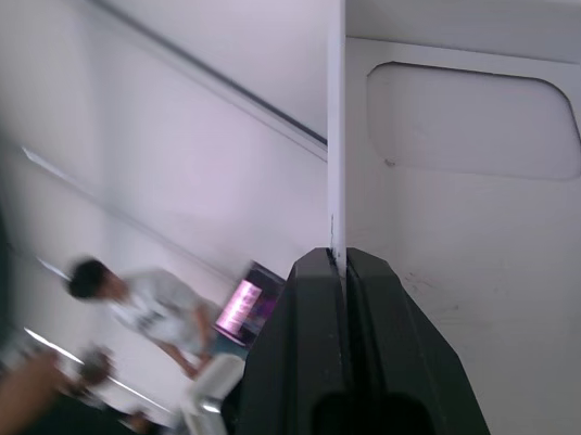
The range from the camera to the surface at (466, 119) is 146 millimeters.
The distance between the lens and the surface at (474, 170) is 136 millimeters.
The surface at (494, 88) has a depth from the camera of 153 millimeters.
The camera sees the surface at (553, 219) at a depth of 131 millimeters.
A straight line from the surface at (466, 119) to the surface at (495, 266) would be 54 millimeters long.
